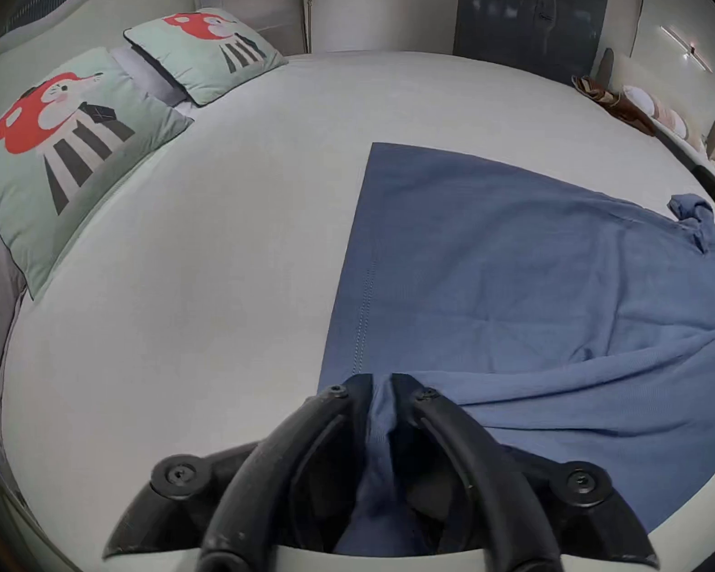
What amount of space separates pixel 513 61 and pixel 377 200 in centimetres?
275.5

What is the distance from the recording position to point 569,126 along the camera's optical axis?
29.5 centimetres

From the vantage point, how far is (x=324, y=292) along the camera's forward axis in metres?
0.156

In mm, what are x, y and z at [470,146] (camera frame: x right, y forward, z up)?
(121, 236, 152)

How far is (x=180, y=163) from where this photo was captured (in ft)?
0.923

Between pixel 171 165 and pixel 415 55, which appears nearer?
pixel 171 165

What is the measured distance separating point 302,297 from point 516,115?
42.7 centimetres

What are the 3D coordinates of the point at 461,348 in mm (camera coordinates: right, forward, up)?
(57, 134, -36)

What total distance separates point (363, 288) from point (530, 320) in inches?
4.20

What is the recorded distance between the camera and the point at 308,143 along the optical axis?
257 mm

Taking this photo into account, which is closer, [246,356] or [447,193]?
[246,356]

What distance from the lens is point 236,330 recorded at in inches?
5.79

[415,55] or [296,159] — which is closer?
[296,159]

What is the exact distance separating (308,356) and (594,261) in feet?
0.719

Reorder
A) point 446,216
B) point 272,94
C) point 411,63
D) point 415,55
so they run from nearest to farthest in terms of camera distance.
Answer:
1. point 446,216
2. point 272,94
3. point 411,63
4. point 415,55

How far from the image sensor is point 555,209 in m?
0.171

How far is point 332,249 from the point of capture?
172 mm

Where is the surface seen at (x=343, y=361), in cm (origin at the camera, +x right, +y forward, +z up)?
(-0.8, 13.4, -4.0)

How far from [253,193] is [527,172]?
0.879 ft

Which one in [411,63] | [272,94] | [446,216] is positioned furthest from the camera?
[411,63]

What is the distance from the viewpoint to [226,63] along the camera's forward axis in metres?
0.464

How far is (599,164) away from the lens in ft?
0.740

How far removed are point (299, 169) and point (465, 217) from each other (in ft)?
0.522
